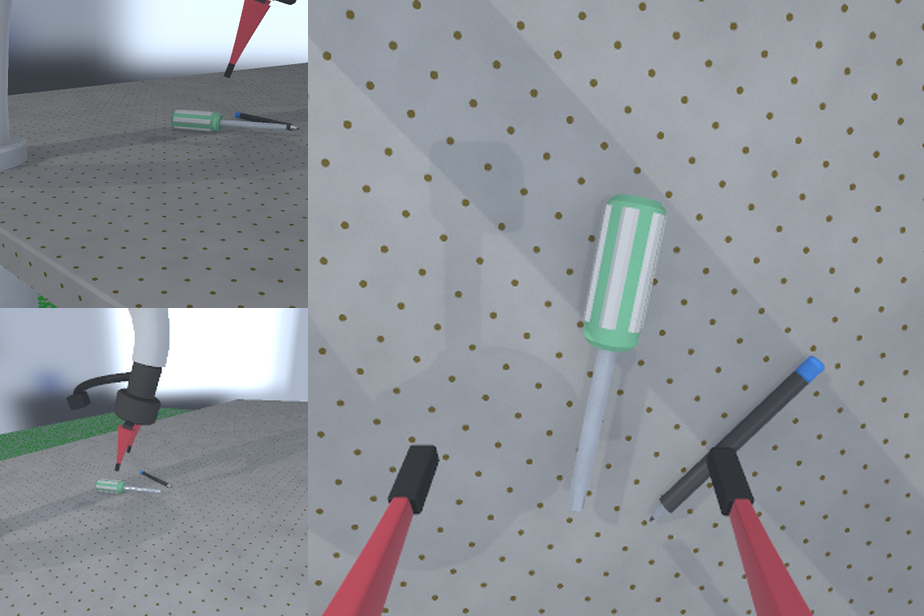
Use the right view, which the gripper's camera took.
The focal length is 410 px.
What is the projected distance from the fingertips to the pen along the approach direction?
[1] 0.06 meters
[2] 0.13 meters
-> [1] 0.06 meters
Side offset from my fingertips to the pen?
[1] 0.08 meters right
[2] 0.08 meters left
-> [1] 0.08 meters right
Can you tell how far the screwdriver is from the camera?
[1] 0.04 meters
[2] 0.08 meters
[3] 0.16 meters
[4] 0.34 meters
-> [3] 0.16 meters
Would the gripper have to move left or right to meet the screwdriver?
[1] right
[2] left
-> [1] right
